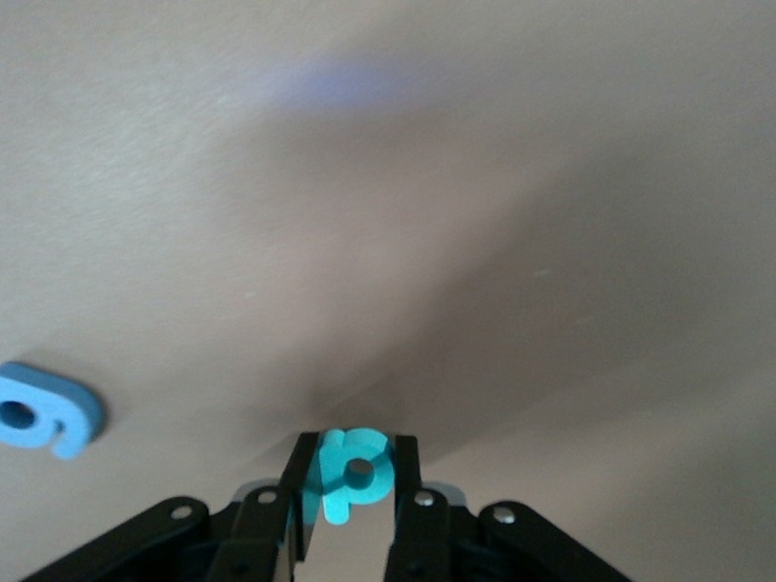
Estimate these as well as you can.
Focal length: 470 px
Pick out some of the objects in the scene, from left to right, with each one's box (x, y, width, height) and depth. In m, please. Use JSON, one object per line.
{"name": "blue foam letter", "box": [0, 363, 104, 97], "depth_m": 0.144}
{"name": "blue foam letter", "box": [319, 428, 75, 97], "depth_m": 0.151}

